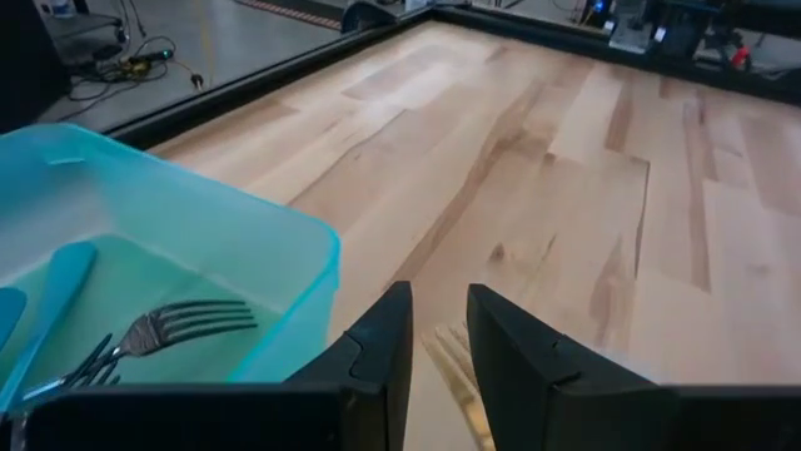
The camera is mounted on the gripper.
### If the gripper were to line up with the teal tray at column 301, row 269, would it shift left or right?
left

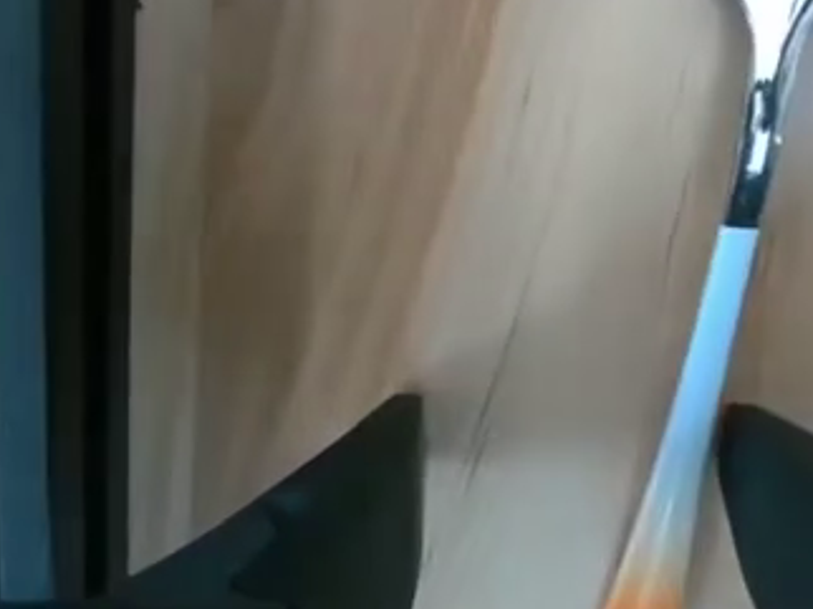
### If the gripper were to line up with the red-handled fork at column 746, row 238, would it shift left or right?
right

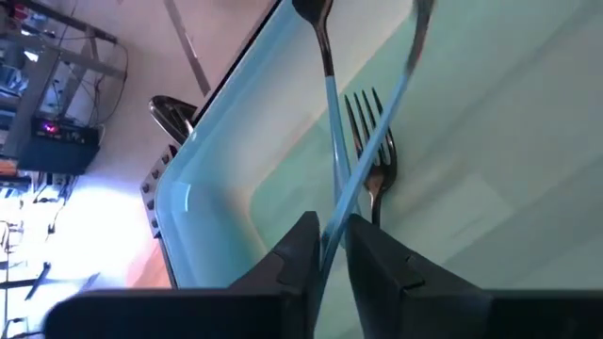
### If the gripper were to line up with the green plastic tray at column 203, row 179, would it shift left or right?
left

